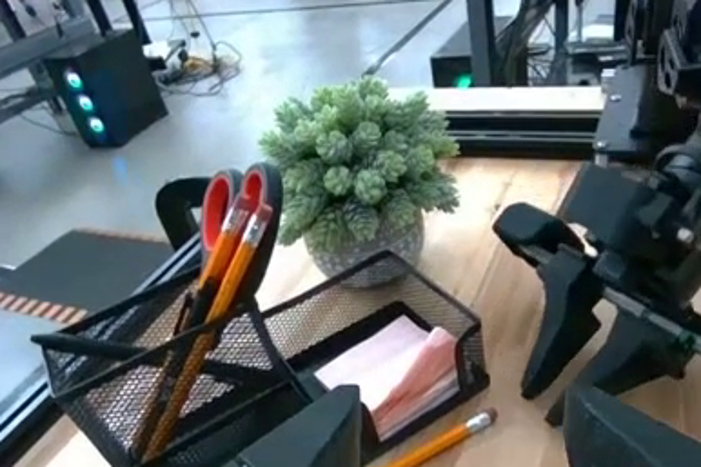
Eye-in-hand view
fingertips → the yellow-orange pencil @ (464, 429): 24 cm
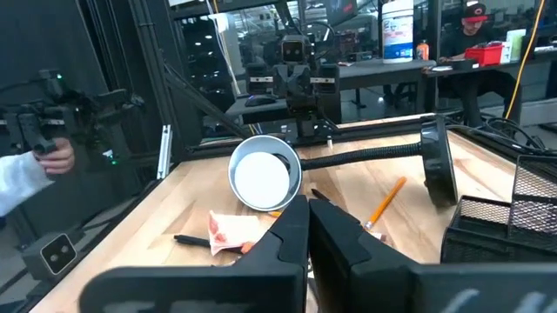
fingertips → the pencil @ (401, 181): 44 cm
